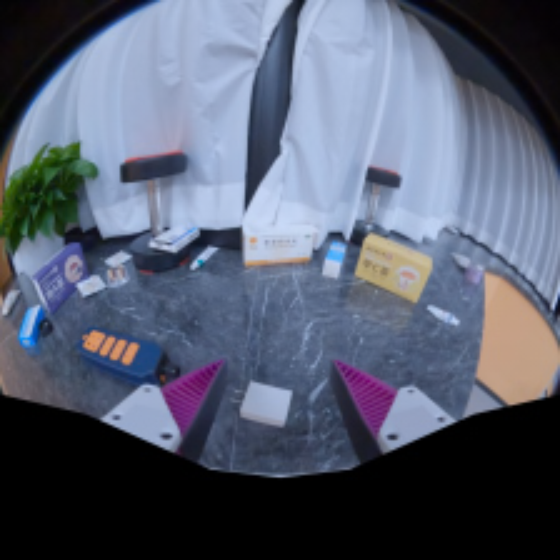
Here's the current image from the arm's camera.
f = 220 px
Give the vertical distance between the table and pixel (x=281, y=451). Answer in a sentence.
It's 0.0 cm up.

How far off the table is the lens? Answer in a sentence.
It's 26.2 cm up.

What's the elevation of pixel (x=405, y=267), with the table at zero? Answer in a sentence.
It's 7.1 cm up.

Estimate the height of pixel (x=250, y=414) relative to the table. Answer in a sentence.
Its height is 1.7 cm.

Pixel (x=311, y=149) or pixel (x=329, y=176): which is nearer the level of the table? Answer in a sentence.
Pixel (x=329, y=176) is lower.

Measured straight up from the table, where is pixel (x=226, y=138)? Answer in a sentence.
Its height is 29.1 cm.

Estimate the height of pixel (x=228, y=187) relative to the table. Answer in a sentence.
Its height is 17.4 cm.

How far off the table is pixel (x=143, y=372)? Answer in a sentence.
It's 3.3 cm up.

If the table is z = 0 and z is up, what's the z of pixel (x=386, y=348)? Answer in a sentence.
It's 0.0 cm up.

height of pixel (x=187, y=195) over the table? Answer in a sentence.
Its height is 14.7 cm.

